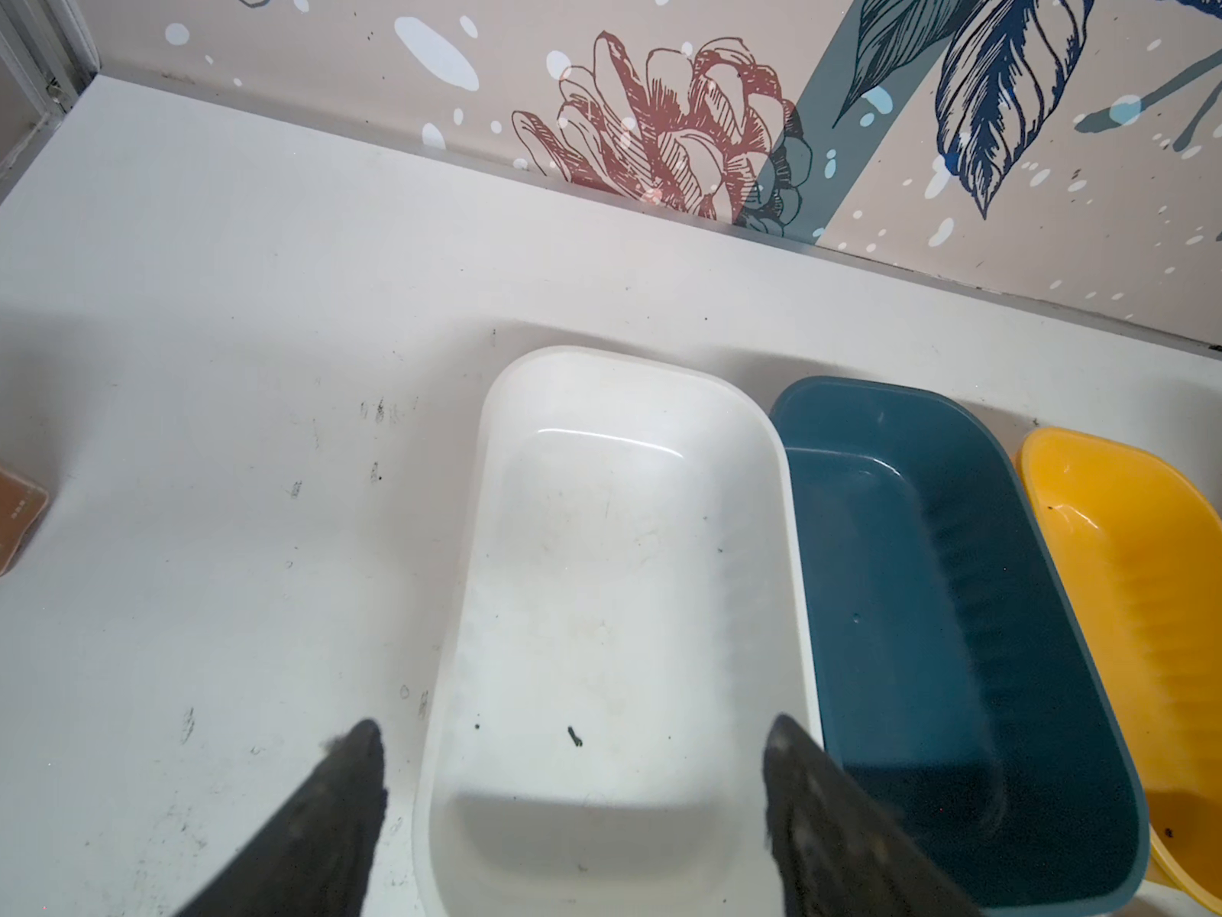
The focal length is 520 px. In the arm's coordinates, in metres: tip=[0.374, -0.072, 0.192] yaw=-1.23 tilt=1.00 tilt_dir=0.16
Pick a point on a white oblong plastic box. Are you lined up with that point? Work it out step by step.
White oblong plastic box: pixel (623, 666)
Where the gripper would land, going straight down: (476, 748)
Error right in the picture ≈ 0.074 m
Error up in the picture ≈ 0.036 m
Picture right, in the arm's axes = (cos(yaw), sin(yaw)) = (cos(-1.23), sin(-1.23)) = (0.334, -0.942)
Picture up, in the arm's axes = (-sin(yaw), cos(yaw)) = (0.942, 0.334)
Move = error right × picture right + error up × picture up = 0.074 × (0.334, -0.942) + 0.036 × (0.942, 0.334) = (0.059, -0.058) m
New position = tip + move = (0.374, -0.072) + (0.059, -0.058) = (0.433, -0.130) m
Distance to move = √(0.059² + (-0.058)²) = 0.083 m
Lined up (within 0.02 m)? 0.083 ≥ 0.02, so no
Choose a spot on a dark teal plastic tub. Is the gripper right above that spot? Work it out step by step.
Dark teal plastic tub: pixel (964, 708)
Where the gripper would land, going straight down: (476, 748)
Error right in the picture ≈ 0.287 m
Error up in the picture ≈ 0.018 m
Picture right, in the arm's axes = (cos(yaw), sin(yaw)) = (cos(-1.23), sin(-1.23)) = (0.334, -0.942)
Picture up, in the arm's axes = (-sin(yaw), cos(yaw)) = (0.942, 0.334)
Move = error right × picture right + error up × picture up = 0.287 × (0.334, -0.942) + 0.018 × (0.942, 0.334) = (0.113, -0.264) m
New position = tip + move = (0.374, -0.072) + (0.113, -0.264) = (0.487, -0.336) m
Distance to move = √(0.113² + (-0.264)²) = 0.287 m
Lined up (within 0.02 m)? 0.287 ≥ 0.02, so no
